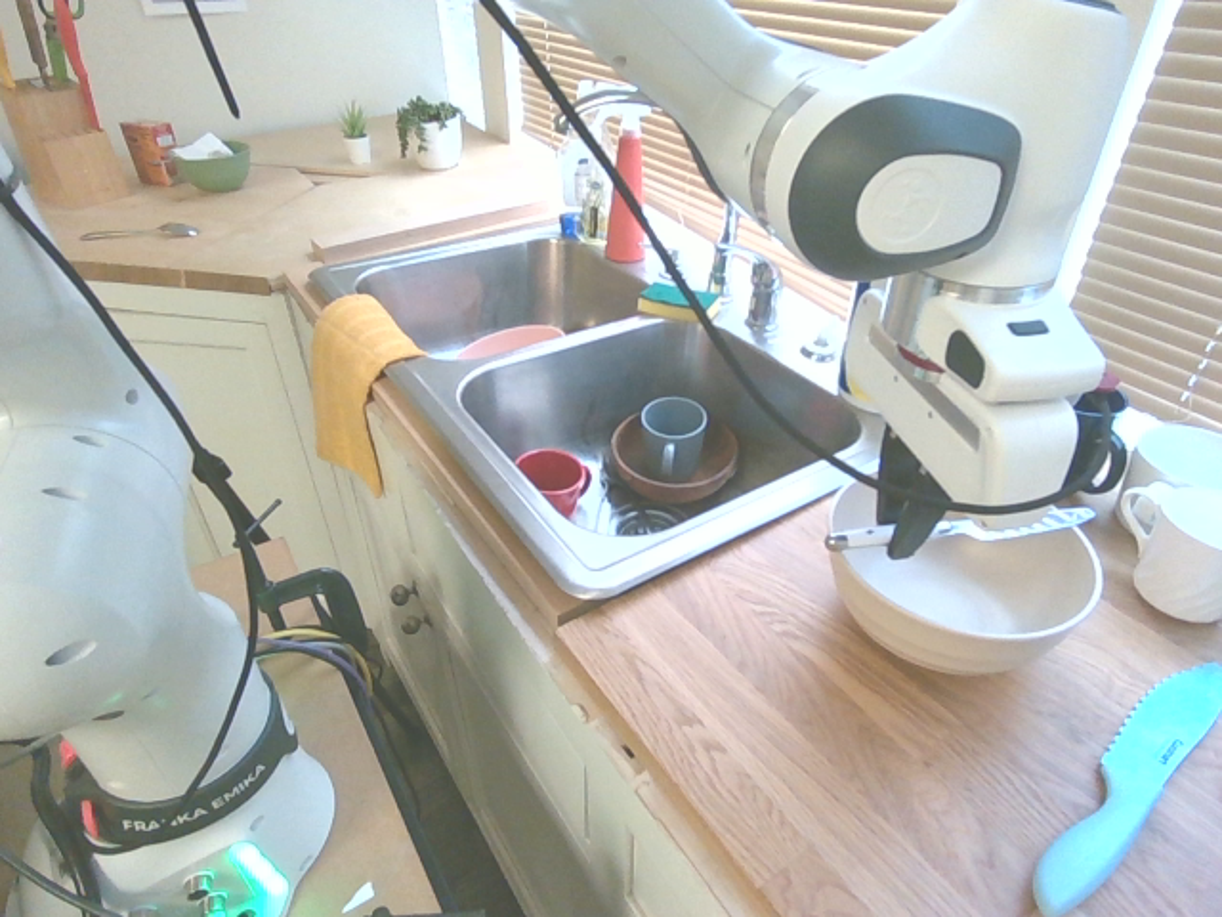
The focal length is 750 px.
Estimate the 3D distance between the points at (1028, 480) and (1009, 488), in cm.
1.0
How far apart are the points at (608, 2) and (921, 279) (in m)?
0.216
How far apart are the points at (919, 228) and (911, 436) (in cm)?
17.2
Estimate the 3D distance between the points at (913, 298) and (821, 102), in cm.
13.0
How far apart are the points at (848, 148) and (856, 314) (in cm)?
22.7
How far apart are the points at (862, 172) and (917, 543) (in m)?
0.287
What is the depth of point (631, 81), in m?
0.406
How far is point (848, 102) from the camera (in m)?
0.327
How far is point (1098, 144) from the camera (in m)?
0.359
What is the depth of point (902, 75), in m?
0.331
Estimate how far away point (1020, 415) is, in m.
0.383
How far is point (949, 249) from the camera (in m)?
0.355
